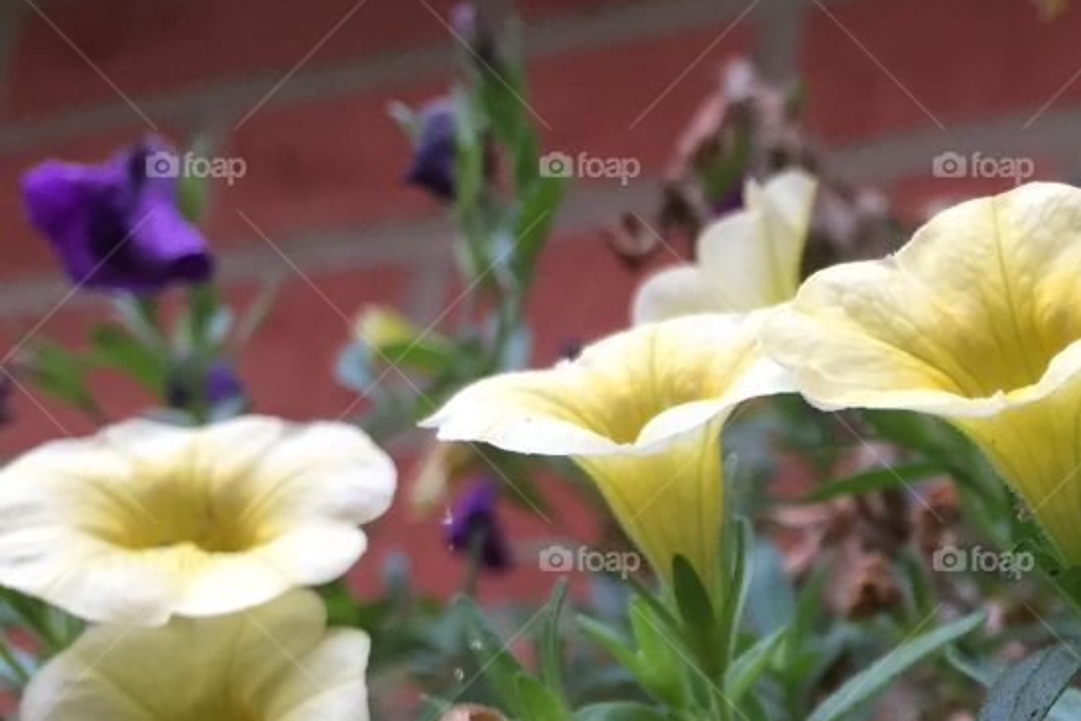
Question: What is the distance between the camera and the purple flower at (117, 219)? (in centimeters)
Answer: 28.7 centimeters

